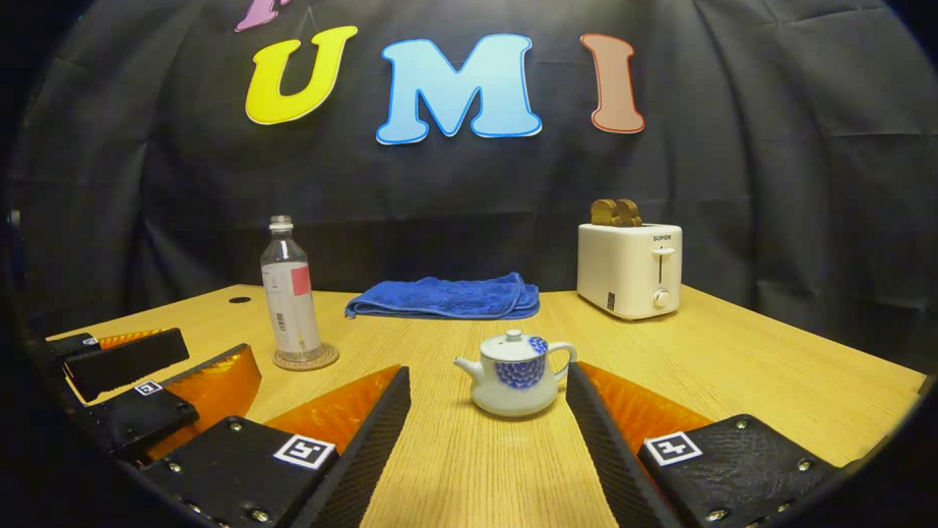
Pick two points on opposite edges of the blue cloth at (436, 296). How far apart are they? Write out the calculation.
Real size ≈ 33.9 cm
Edges: (358, 296), (538, 296)
Apparent size = 538 − 358 = 180 px
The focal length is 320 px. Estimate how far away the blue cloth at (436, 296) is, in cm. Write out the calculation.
Distance = focal length × real size / apparent size = 320 × 33.9 / 180 = 60.3 cm
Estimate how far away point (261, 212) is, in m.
0.65
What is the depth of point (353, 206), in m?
0.66
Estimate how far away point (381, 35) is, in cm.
63.0
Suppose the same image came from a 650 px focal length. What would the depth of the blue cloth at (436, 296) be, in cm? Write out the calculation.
Distance = focal length × real size / apparent size = 650 × 33.9 / 180 = 122.4 cm
